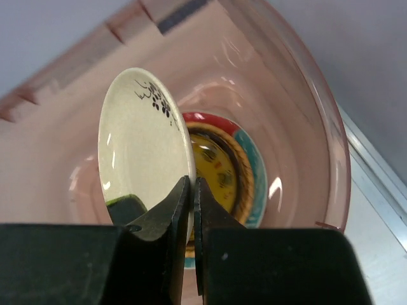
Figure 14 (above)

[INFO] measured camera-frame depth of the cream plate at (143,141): 0.221 m
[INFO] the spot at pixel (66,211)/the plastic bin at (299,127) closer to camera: the plastic bin at (299,127)
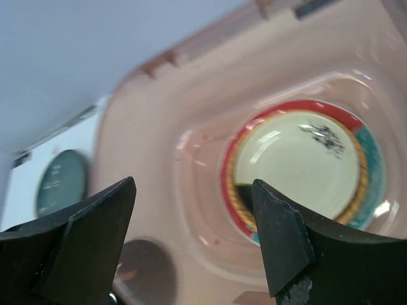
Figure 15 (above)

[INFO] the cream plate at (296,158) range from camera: 0.331 m
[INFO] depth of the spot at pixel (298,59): 0.404 m
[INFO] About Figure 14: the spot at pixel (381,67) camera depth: 0.291 m
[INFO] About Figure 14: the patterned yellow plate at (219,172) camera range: 0.320 m
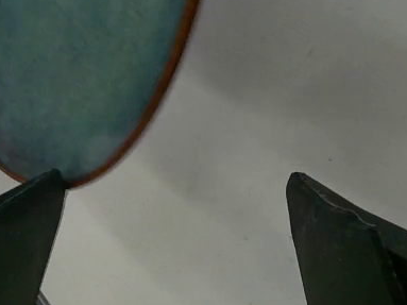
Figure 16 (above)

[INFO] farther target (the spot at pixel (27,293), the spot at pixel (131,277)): the spot at pixel (131,277)
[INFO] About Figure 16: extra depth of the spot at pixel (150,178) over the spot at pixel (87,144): 0.260 m
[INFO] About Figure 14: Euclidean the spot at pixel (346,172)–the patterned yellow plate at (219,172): 0.169 m
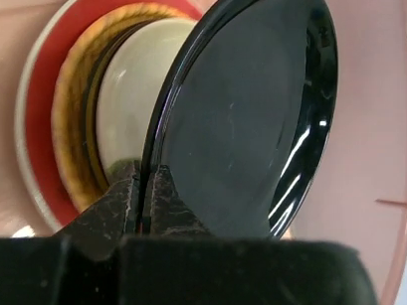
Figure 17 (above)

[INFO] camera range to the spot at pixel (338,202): 0.352 m
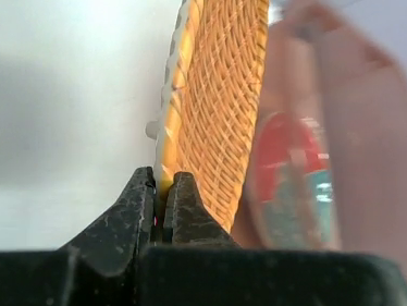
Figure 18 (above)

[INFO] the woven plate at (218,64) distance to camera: 0.183 m
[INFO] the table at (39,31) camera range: 0.359 m
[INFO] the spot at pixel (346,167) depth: 0.724 m
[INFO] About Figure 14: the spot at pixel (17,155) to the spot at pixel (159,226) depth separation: 0.408 m
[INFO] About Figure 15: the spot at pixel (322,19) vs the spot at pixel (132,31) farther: the spot at pixel (132,31)
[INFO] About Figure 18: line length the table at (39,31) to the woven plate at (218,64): 0.240 m
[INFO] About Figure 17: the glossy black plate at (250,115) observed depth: 0.197 m
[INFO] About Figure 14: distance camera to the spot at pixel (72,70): 0.309 m
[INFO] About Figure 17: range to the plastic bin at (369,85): 0.347 m
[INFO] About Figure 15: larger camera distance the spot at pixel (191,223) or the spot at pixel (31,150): the spot at pixel (31,150)
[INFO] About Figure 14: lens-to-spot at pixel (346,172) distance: 0.170 m
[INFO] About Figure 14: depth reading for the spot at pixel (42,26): 0.422 m
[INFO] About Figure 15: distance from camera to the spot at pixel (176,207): 0.448 m
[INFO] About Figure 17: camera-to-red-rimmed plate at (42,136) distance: 0.219 m
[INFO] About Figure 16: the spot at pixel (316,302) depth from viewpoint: 0.121 m
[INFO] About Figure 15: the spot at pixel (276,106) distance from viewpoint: 0.370 m
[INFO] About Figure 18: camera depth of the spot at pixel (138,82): 0.443 m
